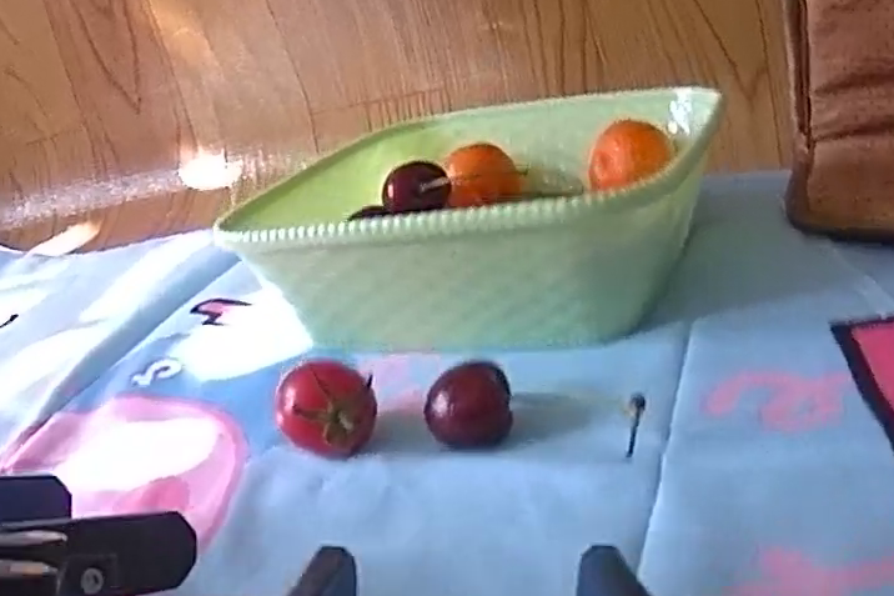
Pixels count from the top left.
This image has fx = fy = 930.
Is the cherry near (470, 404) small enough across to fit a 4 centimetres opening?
yes
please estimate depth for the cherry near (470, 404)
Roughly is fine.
26 centimetres
